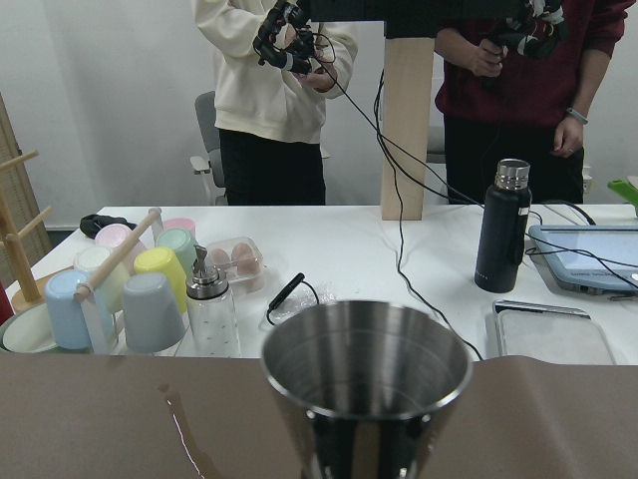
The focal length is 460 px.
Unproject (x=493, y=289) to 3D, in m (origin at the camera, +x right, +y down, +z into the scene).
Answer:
(0.308, 0.084, 0.819)

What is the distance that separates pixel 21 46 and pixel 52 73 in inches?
6.34

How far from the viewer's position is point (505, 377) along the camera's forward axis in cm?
48.9

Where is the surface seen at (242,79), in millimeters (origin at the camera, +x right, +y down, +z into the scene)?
(-208, -440, 1253)

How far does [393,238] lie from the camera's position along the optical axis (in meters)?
1.016

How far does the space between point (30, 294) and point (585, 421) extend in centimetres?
84.1

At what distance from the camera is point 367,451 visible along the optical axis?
193mm

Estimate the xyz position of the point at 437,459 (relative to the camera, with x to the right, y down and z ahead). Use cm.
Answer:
(10.4, 19.2, 41.0)

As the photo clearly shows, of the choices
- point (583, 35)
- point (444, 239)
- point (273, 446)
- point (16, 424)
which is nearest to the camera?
point (273, 446)

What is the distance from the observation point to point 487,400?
467mm

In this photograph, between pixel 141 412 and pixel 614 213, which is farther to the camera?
pixel 614 213

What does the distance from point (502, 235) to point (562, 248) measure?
170 millimetres

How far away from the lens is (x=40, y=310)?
28.00 inches

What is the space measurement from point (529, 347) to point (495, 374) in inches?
6.84

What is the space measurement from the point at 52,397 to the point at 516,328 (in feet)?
1.970

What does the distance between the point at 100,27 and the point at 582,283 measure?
2.183 m

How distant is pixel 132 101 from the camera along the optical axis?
87.98 inches

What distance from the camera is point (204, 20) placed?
114.3 cm

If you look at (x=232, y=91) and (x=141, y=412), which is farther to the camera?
(x=232, y=91)

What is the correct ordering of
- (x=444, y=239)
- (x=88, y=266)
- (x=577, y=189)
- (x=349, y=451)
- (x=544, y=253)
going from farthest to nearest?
(x=577, y=189), (x=444, y=239), (x=544, y=253), (x=88, y=266), (x=349, y=451)

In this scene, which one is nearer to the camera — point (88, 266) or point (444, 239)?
point (88, 266)

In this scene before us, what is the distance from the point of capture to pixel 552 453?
41.1 cm

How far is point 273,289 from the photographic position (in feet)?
2.795
